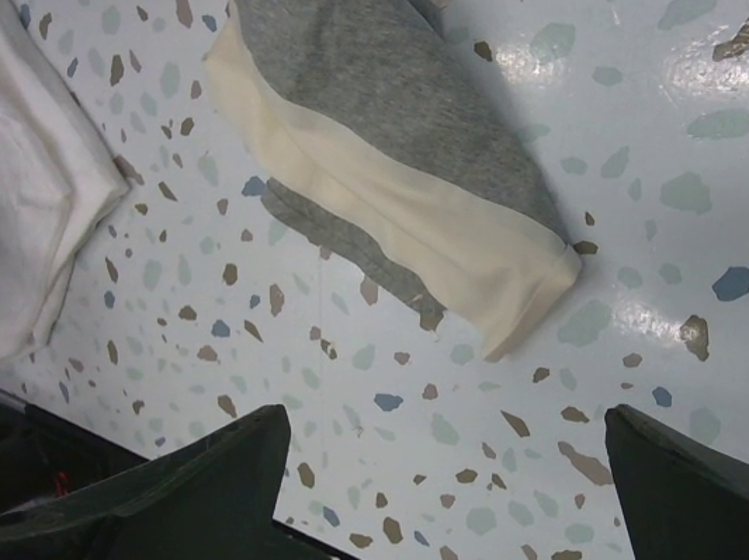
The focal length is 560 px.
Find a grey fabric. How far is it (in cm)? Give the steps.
Location: (295, 211)
Edge pixels: (267, 186), (443, 313)
Size in the image = sqrt((443 - 267)^2 + (313 - 186)^2) = 217 px
Physical size ≈ 11.4 cm
Distance from the camera = focal length * physical size / size in the image = 560 * 11.4 / 217 = 29.4 cm
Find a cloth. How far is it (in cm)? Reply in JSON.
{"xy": [356, 108], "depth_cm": 23.4}
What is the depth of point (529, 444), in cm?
28.2
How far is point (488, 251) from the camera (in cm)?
23.4
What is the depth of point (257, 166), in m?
0.312
